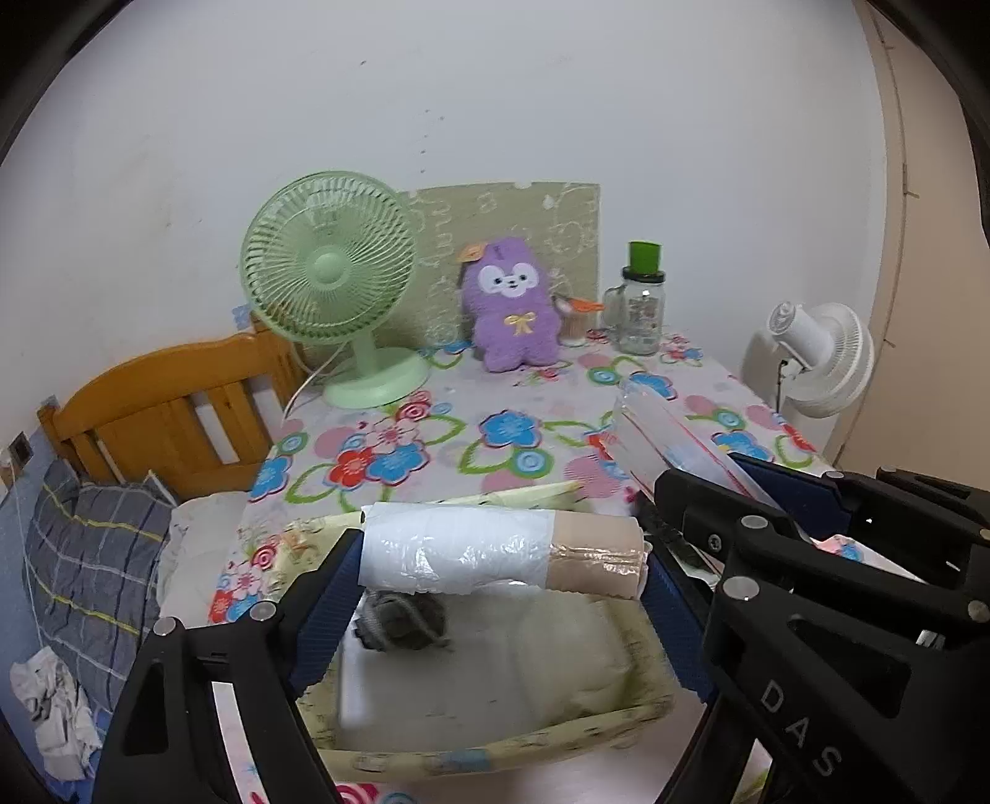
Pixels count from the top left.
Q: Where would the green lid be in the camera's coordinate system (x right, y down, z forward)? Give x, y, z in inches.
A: [8.9, -10.6, 20.3]
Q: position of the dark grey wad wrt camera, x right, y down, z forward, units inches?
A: [-2.3, 4.7, 8.3]
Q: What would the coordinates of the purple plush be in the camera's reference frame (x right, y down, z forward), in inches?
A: [0.9, -7.1, 21.4]
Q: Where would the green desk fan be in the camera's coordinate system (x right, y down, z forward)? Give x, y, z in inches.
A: [-7.1, -6.6, 14.5]
